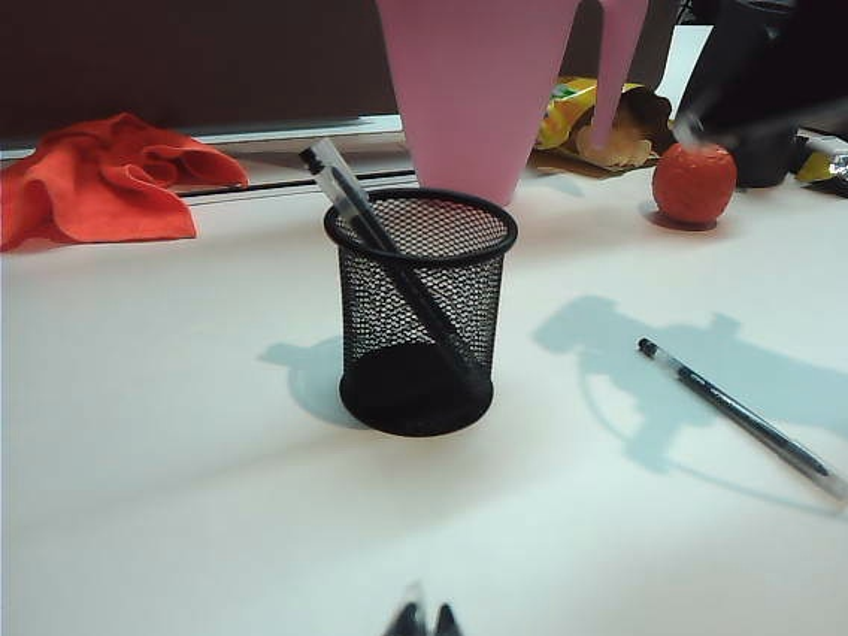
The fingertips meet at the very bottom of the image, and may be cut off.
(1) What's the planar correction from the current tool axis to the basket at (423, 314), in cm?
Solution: Left: 2.3 cm, down: 5.1 cm.
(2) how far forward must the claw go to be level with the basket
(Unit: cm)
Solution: 21.3 cm.
